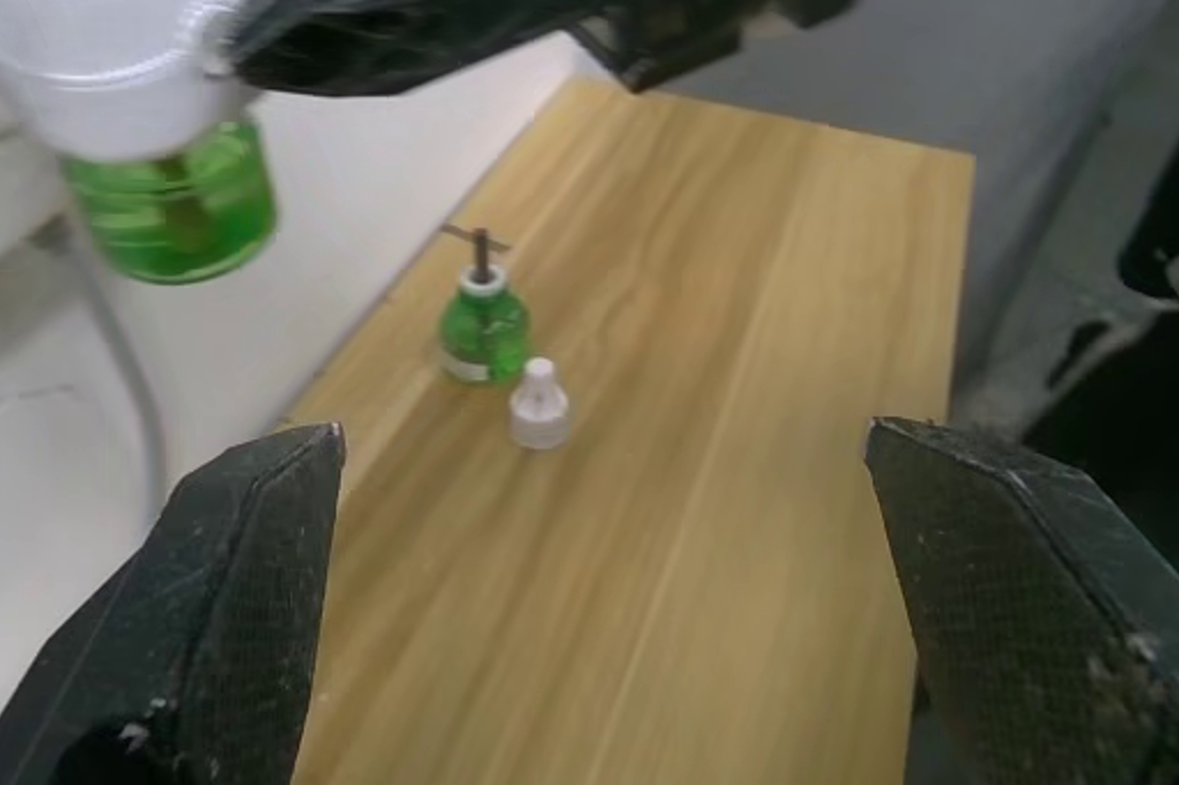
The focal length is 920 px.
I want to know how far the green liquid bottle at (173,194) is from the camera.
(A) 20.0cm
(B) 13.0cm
A
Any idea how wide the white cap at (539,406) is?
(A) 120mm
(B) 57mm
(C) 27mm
C
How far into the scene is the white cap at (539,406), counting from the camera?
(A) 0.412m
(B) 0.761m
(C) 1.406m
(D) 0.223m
A
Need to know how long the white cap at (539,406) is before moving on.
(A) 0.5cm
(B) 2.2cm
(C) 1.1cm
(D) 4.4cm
D
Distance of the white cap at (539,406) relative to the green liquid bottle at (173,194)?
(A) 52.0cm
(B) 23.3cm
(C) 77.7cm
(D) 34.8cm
B
